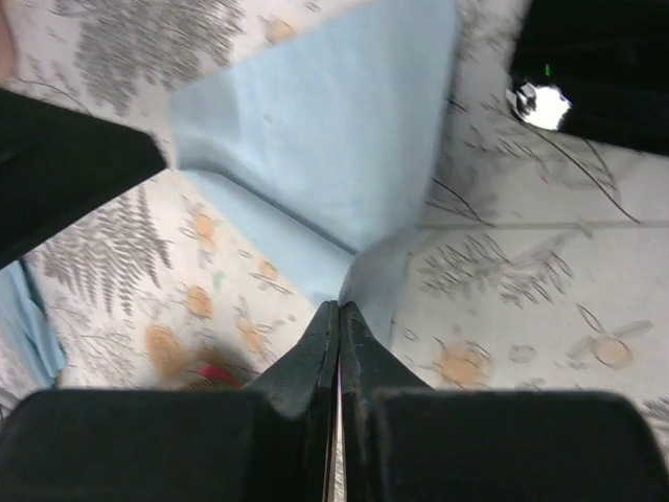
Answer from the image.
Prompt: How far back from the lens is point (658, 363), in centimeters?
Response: It's about 12 cm away.

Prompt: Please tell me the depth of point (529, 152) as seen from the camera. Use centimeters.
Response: Looks like 13 cm.

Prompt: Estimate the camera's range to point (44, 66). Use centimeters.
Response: About 26 cm from the camera.

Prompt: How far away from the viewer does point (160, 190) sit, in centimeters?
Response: Maybe 23 cm.

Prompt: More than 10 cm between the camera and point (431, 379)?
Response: yes

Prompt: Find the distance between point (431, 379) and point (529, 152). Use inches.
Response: About 3 in.

